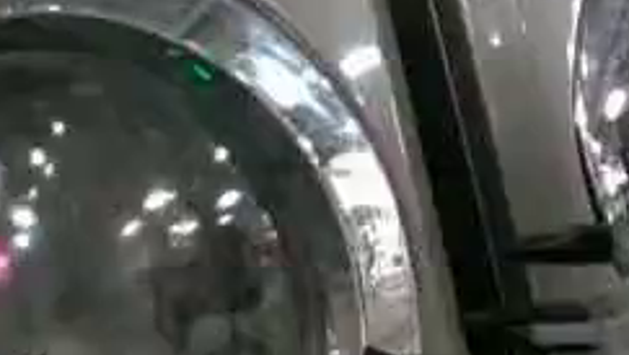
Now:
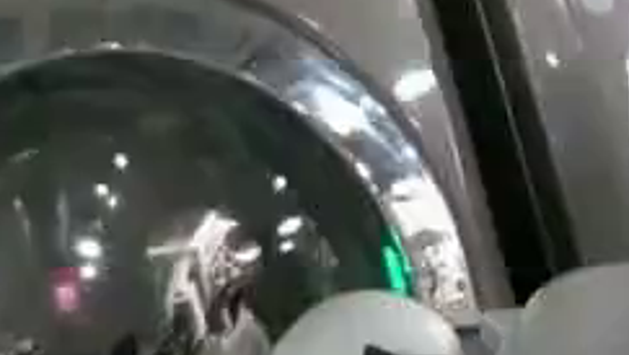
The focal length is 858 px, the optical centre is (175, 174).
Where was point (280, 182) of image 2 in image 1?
[221, 154]
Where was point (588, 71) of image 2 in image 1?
[530, 52]
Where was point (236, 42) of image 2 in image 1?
[181, 9]
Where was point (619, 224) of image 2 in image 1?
[555, 204]
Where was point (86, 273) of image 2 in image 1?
[20, 244]
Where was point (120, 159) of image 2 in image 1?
[57, 126]
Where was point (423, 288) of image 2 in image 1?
[359, 263]
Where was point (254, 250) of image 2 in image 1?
[193, 222]
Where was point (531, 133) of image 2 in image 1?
[473, 112]
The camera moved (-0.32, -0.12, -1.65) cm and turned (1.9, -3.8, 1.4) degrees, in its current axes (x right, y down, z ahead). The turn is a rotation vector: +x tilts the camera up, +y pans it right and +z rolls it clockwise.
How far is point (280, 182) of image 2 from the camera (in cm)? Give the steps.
Match in image 1: (221, 154)
Lens distortion: small
Corrected for the turn = (221, 154) rotated by (-1.9, 3.8, -1.4) degrees = (278, 181)
Parallax in x = 278 - 280 = -2 px, too small to triangulate
Depth by eye ≈ 67.1 cm
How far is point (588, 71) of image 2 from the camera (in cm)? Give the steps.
Match in image 1: (530, 52)
Lens distortion: small
Corrected for the turn = (530, 52) rotated by (-1.9, 3.8, -1.4) degrees = (594, 68)
Parallax in x = 594 - 588 = 6 px, too small to triangulate
Depth by eye ≈ 78.2 cm
